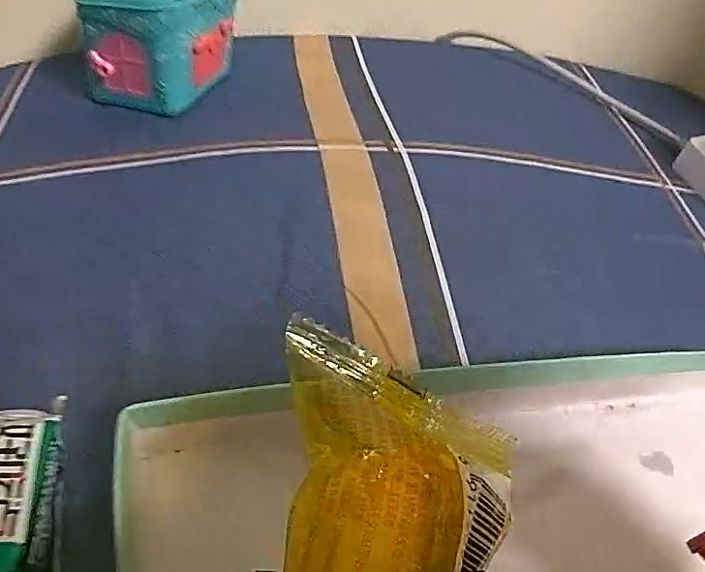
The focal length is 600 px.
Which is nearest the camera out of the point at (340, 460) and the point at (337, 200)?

point at (340, 460)

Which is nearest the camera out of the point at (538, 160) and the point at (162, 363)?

point at (162, 363)

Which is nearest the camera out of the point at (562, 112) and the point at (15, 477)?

point at (15, 477)

